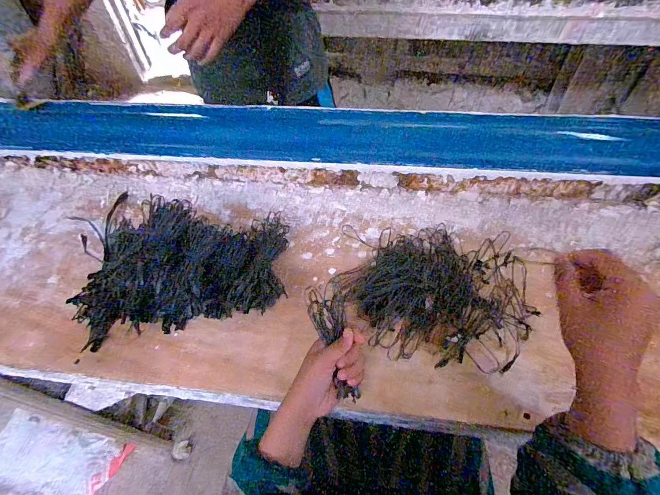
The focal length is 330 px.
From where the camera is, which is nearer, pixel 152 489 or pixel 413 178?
pixel 413 178

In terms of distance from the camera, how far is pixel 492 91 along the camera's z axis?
2.324 meters

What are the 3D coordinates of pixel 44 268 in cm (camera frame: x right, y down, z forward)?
(-47.2, 3.6, 53.6)

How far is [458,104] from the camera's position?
237.6cm

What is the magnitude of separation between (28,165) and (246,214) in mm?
480

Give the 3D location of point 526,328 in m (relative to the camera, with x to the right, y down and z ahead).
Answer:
(0.272, 0.113, 0.466)

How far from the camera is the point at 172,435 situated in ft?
3.462

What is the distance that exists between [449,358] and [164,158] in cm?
61.6

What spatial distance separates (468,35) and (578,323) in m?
1.310

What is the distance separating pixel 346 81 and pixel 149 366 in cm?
233.7

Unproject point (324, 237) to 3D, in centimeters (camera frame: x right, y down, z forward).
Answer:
(-1.1, -1.7, 58.1)

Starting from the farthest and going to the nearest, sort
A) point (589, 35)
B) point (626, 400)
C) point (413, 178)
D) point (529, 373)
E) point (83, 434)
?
1. point (589, 35)
2. point (83, 434)
3. point (413, 178)
4. point (529, 373)
5. point (626, 400)

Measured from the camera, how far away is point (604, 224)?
23.21 inches

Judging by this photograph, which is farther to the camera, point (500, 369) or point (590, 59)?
point (590, 59)

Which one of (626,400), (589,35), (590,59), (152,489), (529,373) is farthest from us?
(590,59)

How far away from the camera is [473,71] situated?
7.551ft

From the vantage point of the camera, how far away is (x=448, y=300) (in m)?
0.484

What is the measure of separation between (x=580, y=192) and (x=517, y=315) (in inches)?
11.82

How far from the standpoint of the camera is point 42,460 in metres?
1.042

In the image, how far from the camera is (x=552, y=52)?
2.114 meters

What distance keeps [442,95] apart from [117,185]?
2.300 m

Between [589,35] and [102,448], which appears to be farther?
[589,35]

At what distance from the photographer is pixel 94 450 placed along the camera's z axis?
3.460 feet
